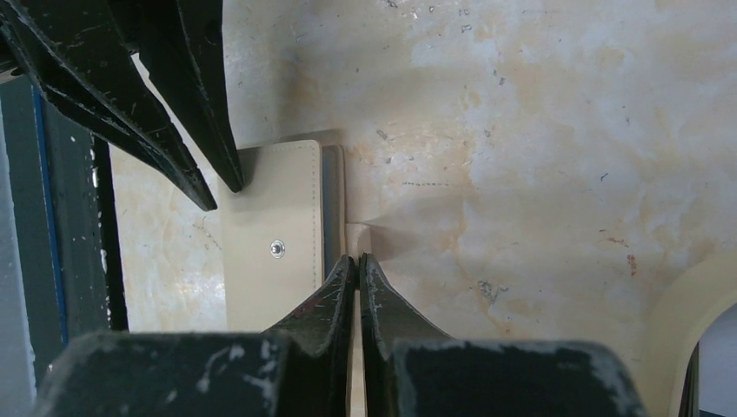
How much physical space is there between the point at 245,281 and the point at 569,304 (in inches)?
5.99

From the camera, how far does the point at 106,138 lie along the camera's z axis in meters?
0.169

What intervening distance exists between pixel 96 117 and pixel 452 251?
168mm

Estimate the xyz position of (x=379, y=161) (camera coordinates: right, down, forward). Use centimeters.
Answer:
(0.5, -2.4, 18.4)

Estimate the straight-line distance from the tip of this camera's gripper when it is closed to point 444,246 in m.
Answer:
0.046

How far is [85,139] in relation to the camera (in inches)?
11.26

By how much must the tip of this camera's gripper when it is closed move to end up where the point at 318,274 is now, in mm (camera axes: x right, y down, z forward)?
(-19, 9, 26)

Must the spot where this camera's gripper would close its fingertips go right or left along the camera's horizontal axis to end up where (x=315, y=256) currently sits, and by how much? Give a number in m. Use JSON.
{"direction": "left", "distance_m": 0.021}

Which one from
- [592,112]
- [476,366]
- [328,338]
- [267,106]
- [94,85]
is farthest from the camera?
[267,106]

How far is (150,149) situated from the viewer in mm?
168

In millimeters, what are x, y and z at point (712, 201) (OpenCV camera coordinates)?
(121, -3, 130)

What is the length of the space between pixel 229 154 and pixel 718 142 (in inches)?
7.52

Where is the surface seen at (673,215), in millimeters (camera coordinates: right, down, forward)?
(111, 2, 135)

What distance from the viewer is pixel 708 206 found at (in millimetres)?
131

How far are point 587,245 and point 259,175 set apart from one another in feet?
0.493

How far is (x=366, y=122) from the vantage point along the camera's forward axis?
0.607 feet

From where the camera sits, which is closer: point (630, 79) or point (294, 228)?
point (630, 79)

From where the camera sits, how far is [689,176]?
0.435ft

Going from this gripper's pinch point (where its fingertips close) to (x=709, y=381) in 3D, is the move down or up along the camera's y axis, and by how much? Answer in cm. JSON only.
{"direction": "down", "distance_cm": 2.7}

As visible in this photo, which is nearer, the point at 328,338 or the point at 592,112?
the point at 328,338

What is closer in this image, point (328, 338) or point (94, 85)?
point (328, 338)

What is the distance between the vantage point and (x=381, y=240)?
0.611 ft

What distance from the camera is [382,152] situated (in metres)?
0.182

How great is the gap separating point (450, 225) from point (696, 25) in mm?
112

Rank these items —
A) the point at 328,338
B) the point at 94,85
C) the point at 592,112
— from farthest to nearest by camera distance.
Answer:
the point at 592,112 > the point at 94,85 > the point at 328,338

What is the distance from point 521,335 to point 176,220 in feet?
0.718

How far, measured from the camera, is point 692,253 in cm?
13.4
